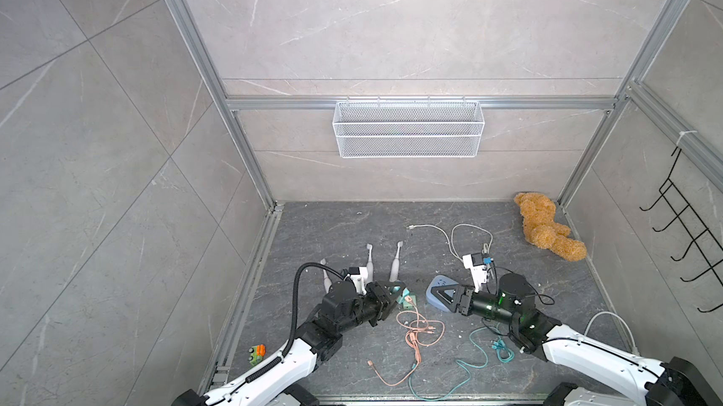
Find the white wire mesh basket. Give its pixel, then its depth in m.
(358, 121), 0.939 m
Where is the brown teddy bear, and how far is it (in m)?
(538, 212), 1.085 m
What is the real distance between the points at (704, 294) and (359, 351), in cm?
85.0
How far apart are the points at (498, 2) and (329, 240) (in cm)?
86.2
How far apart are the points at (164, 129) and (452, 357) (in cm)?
92.5
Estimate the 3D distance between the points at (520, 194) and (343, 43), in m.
0.796
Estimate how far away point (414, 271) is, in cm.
103.2
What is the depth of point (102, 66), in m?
0.574
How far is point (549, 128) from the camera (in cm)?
102.3
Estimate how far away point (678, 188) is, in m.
0.762
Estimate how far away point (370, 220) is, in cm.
117.7
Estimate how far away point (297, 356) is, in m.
0.552
